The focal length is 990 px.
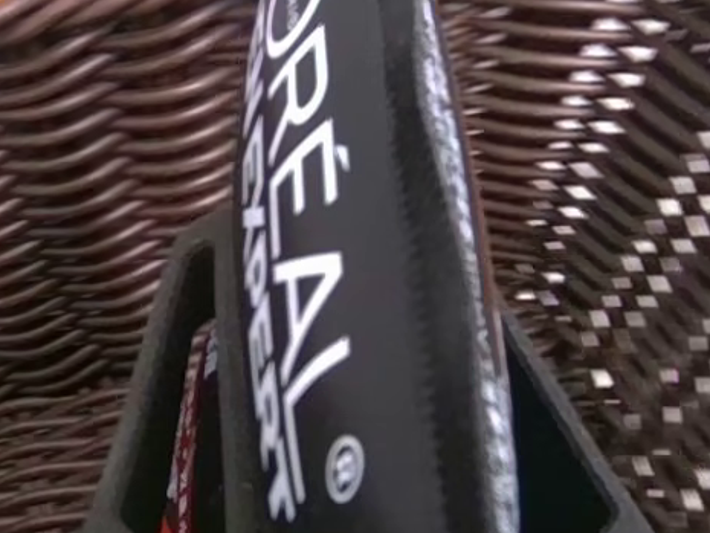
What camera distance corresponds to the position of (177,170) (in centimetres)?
18.2

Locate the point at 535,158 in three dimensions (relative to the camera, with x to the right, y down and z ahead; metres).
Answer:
(0.036, -0.022, 0.207)

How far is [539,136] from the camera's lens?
7.96 inches

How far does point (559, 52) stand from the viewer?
0.617 feet

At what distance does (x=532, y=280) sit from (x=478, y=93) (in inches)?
2.02

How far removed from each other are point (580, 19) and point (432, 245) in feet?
0.433

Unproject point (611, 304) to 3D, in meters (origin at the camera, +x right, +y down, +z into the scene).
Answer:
(0.052, 0.008, 0.212)

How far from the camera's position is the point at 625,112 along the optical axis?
0.192 meters

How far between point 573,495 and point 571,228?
0.424 ft

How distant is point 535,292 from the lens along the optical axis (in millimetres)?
229

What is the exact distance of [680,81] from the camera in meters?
0.182

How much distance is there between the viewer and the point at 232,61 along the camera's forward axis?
0.168 meters

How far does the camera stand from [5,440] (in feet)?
0.696

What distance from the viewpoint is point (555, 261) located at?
0.222 m

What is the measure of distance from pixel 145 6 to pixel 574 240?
10.6cm

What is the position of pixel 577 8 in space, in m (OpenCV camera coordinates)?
(0.039, -0.046, 0.181)
